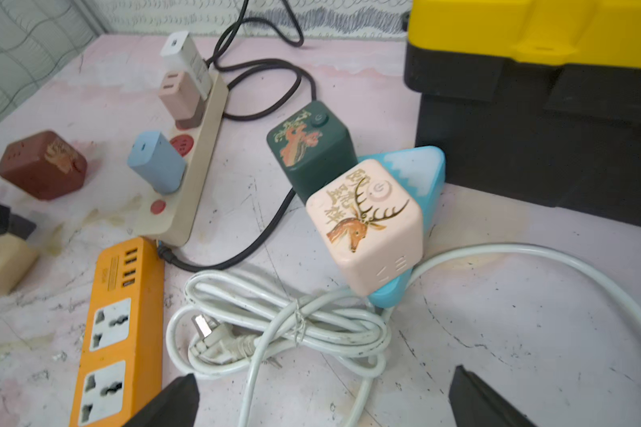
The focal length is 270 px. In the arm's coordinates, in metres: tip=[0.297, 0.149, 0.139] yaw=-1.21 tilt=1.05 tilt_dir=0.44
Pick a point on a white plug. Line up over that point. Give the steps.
White plug: at (184, 58)
Going straight down, the gripper lands at: (345, 407)
Gap right in the picture: about -0.163 m
Gap up in the picture: about 0.315 m
Picture right, in the arm's axes = (cos(yaw), sin(yaw)) = (cos(-1.21), sin(-1.21)) = (0.353, -0.936)
Picture up, in the arm's axes = (-sin(yaw), cos(yaw)) = (0.936, 0.353)
Move = gap right * picture right + gap up * picture up = -0.163 * (0.353, -0.936) + 0.315 * (0.936, 0.353) = (0.237, 0.264) m
New position = tip + move = (0.297, 0.149) + (0.237, 0.264) = (0.534, 0.413) m
Length of the move = sqrt(0.237^2 + 0.264^2) = 0.355 m
Lined up already (within 0.02 m)? 0.355 >= 0.02, so no
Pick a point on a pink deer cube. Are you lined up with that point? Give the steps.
Pink deer cube: at (369, 225)
Going straight down, the gripper lands at: (345, 407)
Gap right in the picture: about 0.023 m
Gap up in the picture: about 0.078 m
Picture right, in the arm's axes = (cos(yaw), sin(yaw)) = (cos(-1.21), sin(-1.21)) = (0.353, -0.936)
Picture up, in the arm's axes = (-sin(yaw), cos(yaw)) = (0.936, 0.353)
Move = gap right * picture right + gap up * picture up = 0.023 * (0.353, -0.936) + 0.078 * (0.936, 0.353) = (0.081, 0.006) m
New position = tip + move = (0.297, 0.149) + (0.081, 0.006) = (0.378, 0.155) m
Length of the move = sqrt(0.081^2 + 0.006^2) = 0.081 m
Lined up (within 0.02 m)? 0.081 >= 0.02, so no
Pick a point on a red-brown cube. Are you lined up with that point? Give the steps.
Red-brown cube: at (44, 164)
Going straight down, the gripper lands at: (345, 407)
Gap right in the picture: about -0.351 m
Gap up in the picture: about 0.232 m
Picture right, in the arm's axes = (cos(yaw), sin(yaw)) = (cos(-1.21), sin(-1.21)) = (0.353, -0.936)
Picture up, in the arm's axes = (-sin(yaw), cos(yaw)) = (0.936, 0.353)
Move = gap right * picture right + gap up * picture up = -0.351 * (0.353, -0.936) + 0.232 * (0.936, 0.353) = (0.093, 0.410) m
New position = tip + move = (0.297, 0.149) + (0.093, 0.410) = (0.390, 0.559) m
Length of the move = sqrt(0.093^2 + 0.410^2) = 0.420 m
Lined up (within 0.02 m)? 0.420 >= 0.02, so no
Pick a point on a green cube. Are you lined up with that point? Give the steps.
Green cube: at (311, 140)
Going straight down, the gripper lands at: (345, 407)
Gap right in the picture: about -0.013 m
Gap up in the picture: about 0.156 m
Picture right, in the arm's axes = (cos(yaw), sin(yaw)) = (cos(-1.21), sin(-1.21)) = (0.353, -0.936)
Picture up, in the arm's axes = (-sin(yaw), cos(yaw)) = (0.936, 0.353)
Move = gap right * picture right + gap up * picture up = -0.013 * (0.353, -0.936) + 0.156 * (0.936, 0.353) = (0.141, 0.067) m
New position = tip + move = (0.297, 0.149) + (0.141, 0.067) = (0.438, 0.216) m
Length of the move = sqrt(0.141^2 + 0.067^2) = 0.156 m
Lined up (within 0.02 m)? 0.156 >= 0.02, so no
